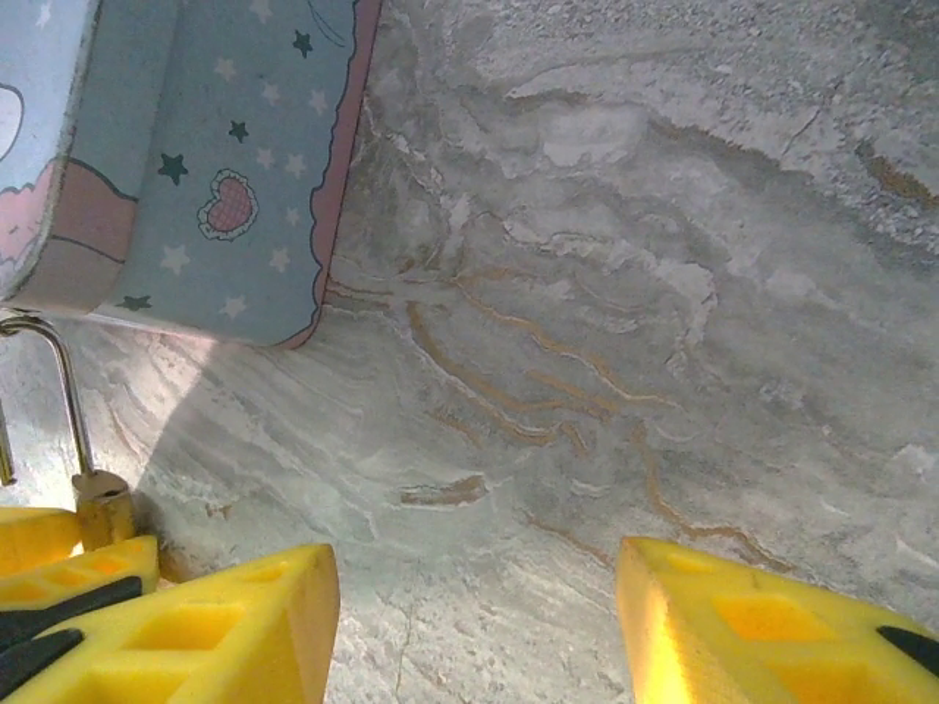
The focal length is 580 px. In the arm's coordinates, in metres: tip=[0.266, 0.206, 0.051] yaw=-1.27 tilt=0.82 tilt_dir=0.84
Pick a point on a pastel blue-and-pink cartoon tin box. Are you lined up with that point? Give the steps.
Pastel blue-and-pink cartoon tin box: at (178, 132)
Going straight down, the gripper lands at: (557, 549)
Error right in the image ≈ -0.060 m
Error up in the image ≈ 0.089 m
Image right, in the arm's axes = (cos(yaw), sin(yaw)) = (cos(-1.27), sin(-1.27)) = (0.296, -0.955)
Image up, in the arm's axes = (-sin(yaw), cos(yaw)) = (0.955, 0.296)
Move = error right × image right + error up × image up = -0.060 × (0.296, -0.955) + 0.089 × (0.955, 0.296) = (0.067, 0.084) m
Target = tip + move = (0.266, 0.206) + (0.067, 0.084) = (0.333, 0.290) m
Distance to move = √(0.067² + 0.084²) = 0.107 m
Lined up (within 0.02 m)? 0.107 ≥ 0.02, so no
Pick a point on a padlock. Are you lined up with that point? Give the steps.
Padlock: at (103, 495)
Going straight down, the gripper lands at: (557, 549)
Error right in the image ≈ -0.145 m
Error up in the image ≈ 0.014 m
Image right, in the arm's axes = (cos(yaw), sin(yaw)) = (cos(-1.27), sin(-1.27)) = (0.296, -0.955)
Image up, in the arm's axes = (-sin(yaw), cos(yaw)) = (0.955, 0.296)
Move = error right × image right + error up × image up = -0.145 × (0.296, -0.955) + 0.014 × (0.955, 0.296) = (-0.030, 0.143) m
Target = tip + move = (0.266, 0.206) + (-0.030, 0.143) = (0.236, 0.349) m
Distance to move = √((-0.030)² + 0.143²) = 0.146 m
Lined up (within 0.02 m)? 0.146 ≥ 0.02, so no
